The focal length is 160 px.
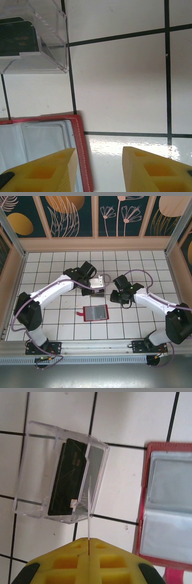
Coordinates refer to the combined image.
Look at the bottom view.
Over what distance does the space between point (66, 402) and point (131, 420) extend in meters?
0.09

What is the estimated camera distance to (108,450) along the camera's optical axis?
214mm

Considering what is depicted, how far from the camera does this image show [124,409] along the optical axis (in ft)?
0.68

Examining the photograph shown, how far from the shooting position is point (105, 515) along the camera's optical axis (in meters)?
0.22

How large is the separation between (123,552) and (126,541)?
15.6cm

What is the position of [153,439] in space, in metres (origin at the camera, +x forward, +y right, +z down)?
(0.205, 0.073, -0.062)

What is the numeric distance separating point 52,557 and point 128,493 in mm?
162

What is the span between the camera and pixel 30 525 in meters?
0.24

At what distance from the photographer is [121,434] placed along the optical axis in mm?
210

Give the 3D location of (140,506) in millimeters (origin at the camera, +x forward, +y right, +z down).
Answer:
(215, 59, 25)

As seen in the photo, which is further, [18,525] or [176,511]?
[18,525]

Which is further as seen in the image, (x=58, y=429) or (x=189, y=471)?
(x=189, y=471)

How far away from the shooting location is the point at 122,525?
22.0cm

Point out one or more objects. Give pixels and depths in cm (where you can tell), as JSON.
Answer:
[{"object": "dark card", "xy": [66, 480], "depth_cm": 18.4}, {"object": "thin card", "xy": [89, 516], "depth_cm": 21.9}, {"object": "clear box", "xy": [34, 472]}]

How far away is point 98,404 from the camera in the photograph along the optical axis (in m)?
0.21

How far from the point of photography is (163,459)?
203mm

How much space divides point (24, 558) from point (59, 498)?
5.47 inches

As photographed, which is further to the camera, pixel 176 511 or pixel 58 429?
pixel 176 511
